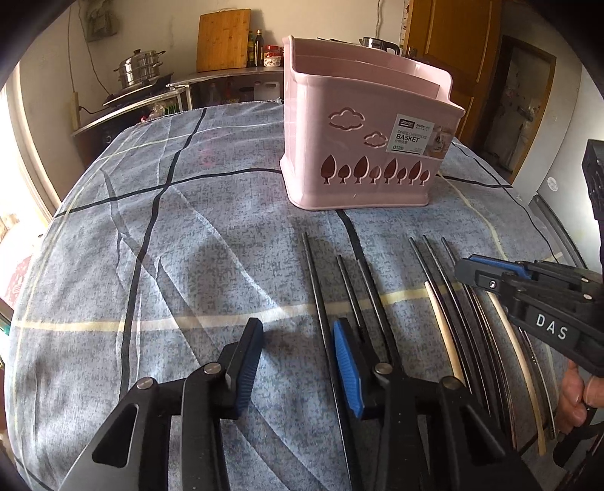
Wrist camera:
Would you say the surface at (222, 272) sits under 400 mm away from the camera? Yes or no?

Yes.

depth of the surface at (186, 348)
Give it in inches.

4.4 in.

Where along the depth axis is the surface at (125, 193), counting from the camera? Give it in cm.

19.7 cm.

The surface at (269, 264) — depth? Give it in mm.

150 mm.

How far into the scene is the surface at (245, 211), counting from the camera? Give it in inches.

7.1 in.

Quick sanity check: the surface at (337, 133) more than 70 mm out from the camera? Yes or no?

Yes.

